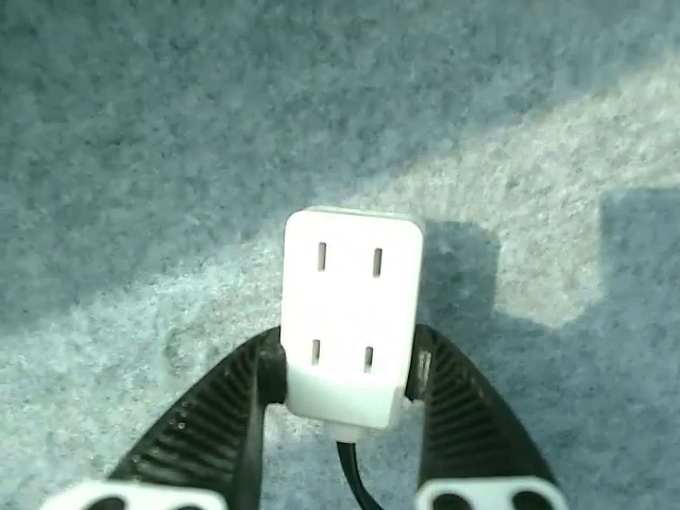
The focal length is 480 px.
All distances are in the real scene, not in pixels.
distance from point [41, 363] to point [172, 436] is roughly 12.5 centimetres
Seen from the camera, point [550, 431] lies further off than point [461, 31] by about 4.2 centimetres.
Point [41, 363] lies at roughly 17.9 centimetres from the camera.
